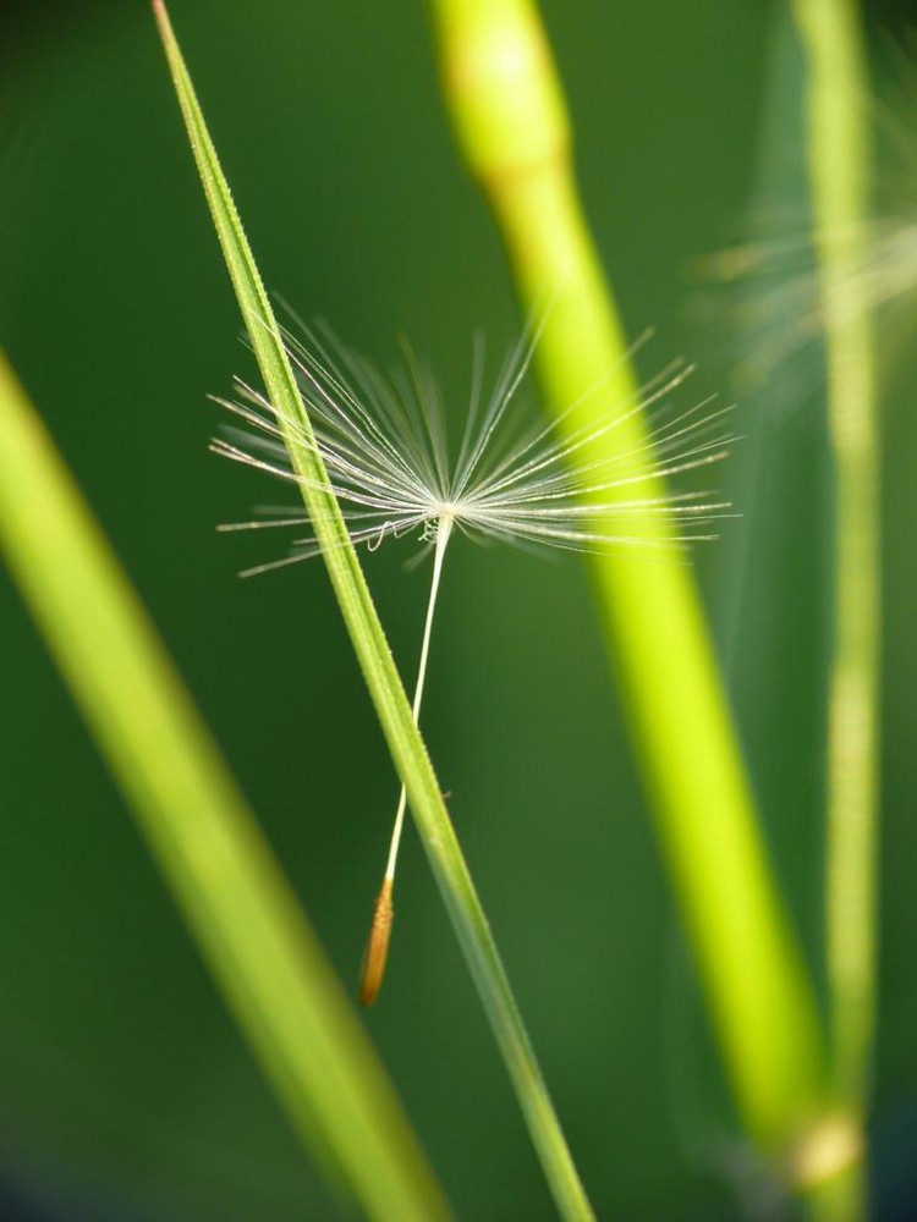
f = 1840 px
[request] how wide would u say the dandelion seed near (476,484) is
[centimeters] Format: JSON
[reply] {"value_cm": 1.5}
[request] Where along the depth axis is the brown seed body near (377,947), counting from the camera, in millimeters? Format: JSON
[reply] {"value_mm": 45}
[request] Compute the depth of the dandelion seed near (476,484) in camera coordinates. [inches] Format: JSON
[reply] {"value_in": 2.2}
